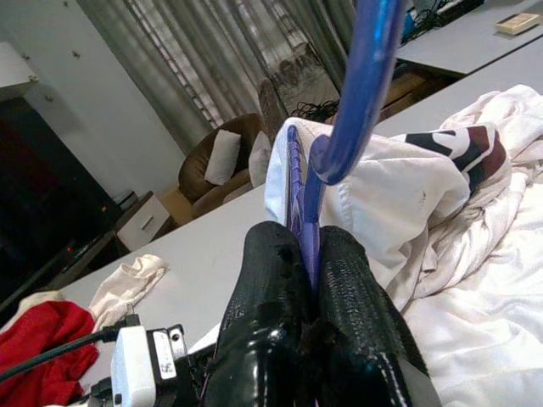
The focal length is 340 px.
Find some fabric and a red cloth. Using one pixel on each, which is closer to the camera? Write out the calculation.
Fabric: pixel (127, 286), depth: about 70.7 cm
Red cloth: pixel (52, 324), depth: about 60.4 cm
Compare the depths: 60.4 < 70.7
Answer: red cloth
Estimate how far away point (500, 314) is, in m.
0.24
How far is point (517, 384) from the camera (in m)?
0.20
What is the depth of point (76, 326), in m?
0.63
